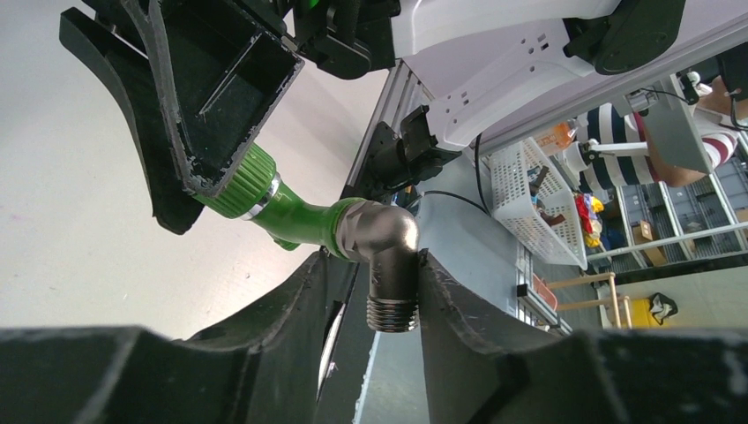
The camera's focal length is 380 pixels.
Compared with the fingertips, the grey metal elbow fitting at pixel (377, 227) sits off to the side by 2 mm right.
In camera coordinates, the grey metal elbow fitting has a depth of 139 mm.
